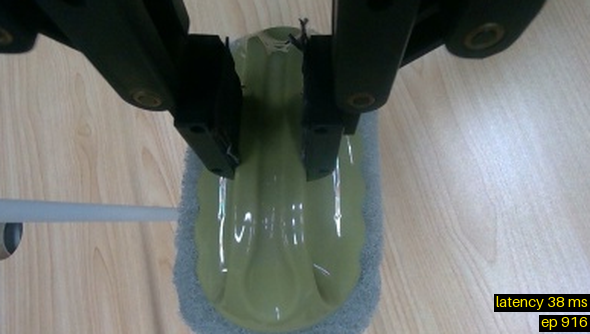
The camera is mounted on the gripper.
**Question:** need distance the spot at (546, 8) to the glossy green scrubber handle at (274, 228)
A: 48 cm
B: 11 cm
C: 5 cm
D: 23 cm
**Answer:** D

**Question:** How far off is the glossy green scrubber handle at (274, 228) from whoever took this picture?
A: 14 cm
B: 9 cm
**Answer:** B

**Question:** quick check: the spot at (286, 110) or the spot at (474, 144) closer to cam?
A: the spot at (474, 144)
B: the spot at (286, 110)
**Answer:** B

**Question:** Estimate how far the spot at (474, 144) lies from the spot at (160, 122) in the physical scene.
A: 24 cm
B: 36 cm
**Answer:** A

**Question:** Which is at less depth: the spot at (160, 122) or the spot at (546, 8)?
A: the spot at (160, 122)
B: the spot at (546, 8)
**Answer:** B

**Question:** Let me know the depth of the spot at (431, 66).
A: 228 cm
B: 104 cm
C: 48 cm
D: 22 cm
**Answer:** D

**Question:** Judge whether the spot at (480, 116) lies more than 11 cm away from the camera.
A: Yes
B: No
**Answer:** A

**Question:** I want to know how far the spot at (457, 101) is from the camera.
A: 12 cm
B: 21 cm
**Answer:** B

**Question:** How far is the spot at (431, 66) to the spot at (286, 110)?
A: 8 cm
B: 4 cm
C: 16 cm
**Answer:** C

